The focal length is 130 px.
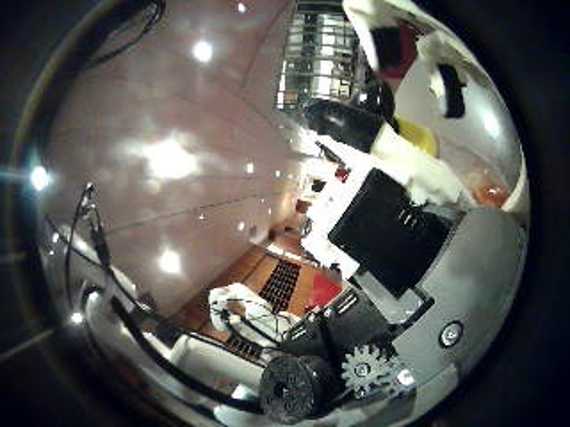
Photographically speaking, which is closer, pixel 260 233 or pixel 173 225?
pixel 173 225

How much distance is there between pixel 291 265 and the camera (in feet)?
12.453

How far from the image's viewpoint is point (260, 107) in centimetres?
284.3

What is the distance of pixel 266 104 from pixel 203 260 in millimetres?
4001

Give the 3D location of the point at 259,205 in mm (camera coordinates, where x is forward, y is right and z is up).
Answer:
(3814, -692, 131)

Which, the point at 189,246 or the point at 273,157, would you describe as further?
the point at 273,157

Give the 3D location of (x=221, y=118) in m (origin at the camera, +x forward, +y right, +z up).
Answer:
(2.037, -1.120, 1.664)

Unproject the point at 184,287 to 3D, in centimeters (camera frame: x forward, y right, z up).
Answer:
(200.0, -189.3, -147.6)

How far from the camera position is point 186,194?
6.115ft

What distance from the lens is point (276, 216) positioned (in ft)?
16.357

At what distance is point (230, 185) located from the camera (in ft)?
8.938

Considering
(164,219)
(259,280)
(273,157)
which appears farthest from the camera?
(273,157)

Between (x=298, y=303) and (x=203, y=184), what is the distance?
3.097 meters

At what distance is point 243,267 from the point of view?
3.275 metres

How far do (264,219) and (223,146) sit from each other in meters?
2.513

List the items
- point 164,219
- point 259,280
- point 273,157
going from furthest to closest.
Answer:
point 273,157, point 259,280, point 164,219

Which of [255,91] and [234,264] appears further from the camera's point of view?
[234,264]

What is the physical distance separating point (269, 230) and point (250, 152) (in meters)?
2.712

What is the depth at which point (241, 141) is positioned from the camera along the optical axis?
8.687 ft

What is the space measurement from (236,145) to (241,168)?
1.720ft

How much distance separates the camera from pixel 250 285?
9.368ft

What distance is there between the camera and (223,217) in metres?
2.734

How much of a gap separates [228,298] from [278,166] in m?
4.205
